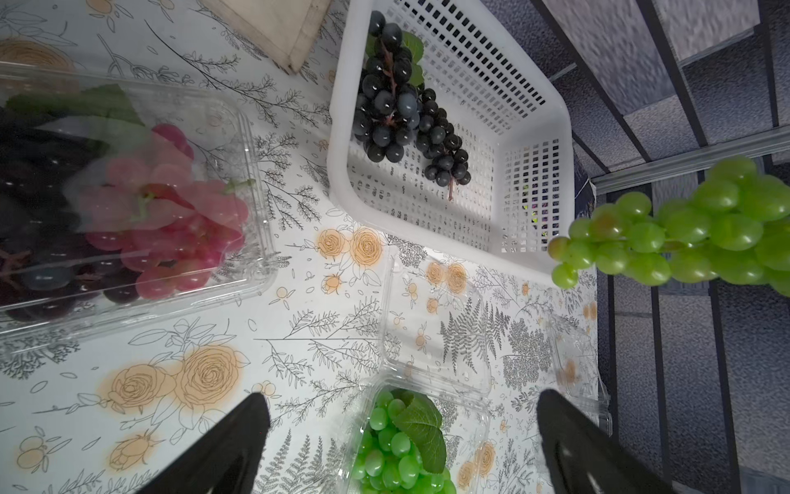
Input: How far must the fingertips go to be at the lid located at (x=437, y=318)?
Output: The Euclidean distance from the gripper fingertips to the lid located at (x=437, y=318) is 272 millimetres.
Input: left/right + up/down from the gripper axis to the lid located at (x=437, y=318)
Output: The in-plane displacement from the gripper axis to the lid located at (x=437, y=318) amounts to 50 millimetres to the right and 153 millimetres down.
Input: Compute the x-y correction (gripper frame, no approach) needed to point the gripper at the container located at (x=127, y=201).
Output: To line the gripper up with the container located at (x=127, y=201) in its own frame, it should move 142 millimetres to the left and 42 millimetres up.
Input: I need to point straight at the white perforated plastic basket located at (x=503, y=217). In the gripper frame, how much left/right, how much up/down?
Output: Aligning the claw with the white perforated plastic basket located at (x=503, y=217) in the gripper frame takes 164 millimetres to the right and 72 millimetres down.
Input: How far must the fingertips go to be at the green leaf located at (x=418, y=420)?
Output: The Euclidean distance from the gripper fingertips to the green leaf located at (x=418, y=420) is 206 millimetres.
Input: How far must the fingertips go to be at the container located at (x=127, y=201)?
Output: The Euclidean distance from the gripper fingertips to the container located at (x=127, y=201) is 167 millimetres.
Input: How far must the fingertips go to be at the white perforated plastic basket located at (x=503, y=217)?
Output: The Euclidean distance from the gripper fingertips to the white perforated plastic basket located at (x=503, y=217) is 390 millimetres.
